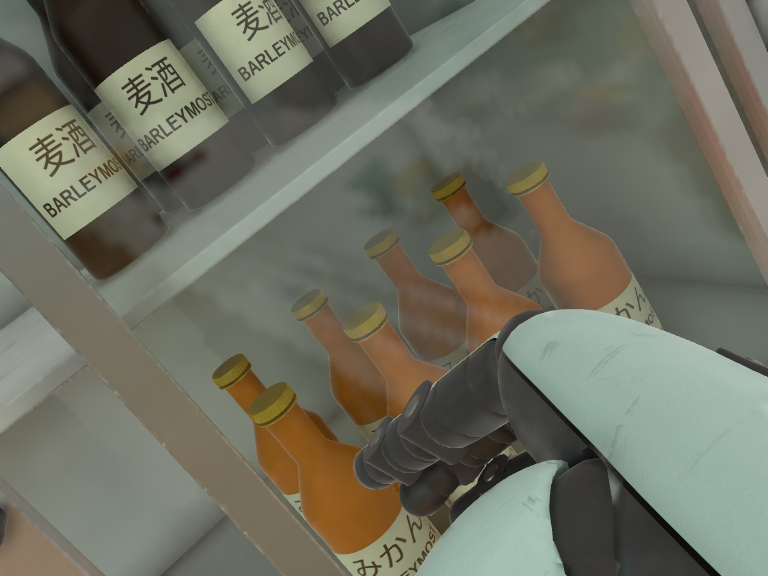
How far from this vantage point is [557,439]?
99mm

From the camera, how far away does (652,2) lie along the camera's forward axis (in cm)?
37.4

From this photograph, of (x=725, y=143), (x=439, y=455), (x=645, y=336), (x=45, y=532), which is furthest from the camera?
(x=725, y=143)

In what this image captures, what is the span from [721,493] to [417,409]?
0.11 meters

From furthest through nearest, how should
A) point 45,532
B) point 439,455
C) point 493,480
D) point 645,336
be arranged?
point 45,532, point 493,480, point 439,455, point 645,336

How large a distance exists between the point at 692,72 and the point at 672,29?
0.086 ft

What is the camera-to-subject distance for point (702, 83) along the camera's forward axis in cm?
39.1

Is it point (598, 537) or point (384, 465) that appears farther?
point (384, 465)

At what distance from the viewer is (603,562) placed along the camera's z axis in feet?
0.26

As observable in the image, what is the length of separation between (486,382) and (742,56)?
389 millimetres

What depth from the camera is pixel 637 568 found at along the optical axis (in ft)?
0.24

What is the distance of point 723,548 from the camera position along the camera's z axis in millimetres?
64

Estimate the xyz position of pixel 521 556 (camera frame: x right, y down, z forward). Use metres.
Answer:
(0.016, 0.032, 0.084)

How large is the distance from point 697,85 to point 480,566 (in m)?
0.37

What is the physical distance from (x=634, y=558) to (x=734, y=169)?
0.39 m

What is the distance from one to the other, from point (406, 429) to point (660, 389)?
0.09m

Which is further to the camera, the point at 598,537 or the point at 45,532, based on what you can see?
the point at 45,532

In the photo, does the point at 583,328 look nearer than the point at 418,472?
Yes

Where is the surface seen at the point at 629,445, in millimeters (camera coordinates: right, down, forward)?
(28, 18, 82)

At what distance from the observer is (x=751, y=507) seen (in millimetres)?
65

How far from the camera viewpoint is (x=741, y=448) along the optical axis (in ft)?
0.23

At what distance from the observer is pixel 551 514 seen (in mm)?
87

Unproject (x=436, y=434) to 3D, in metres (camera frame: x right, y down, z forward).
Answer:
(0.012, 0.035, 0.168)
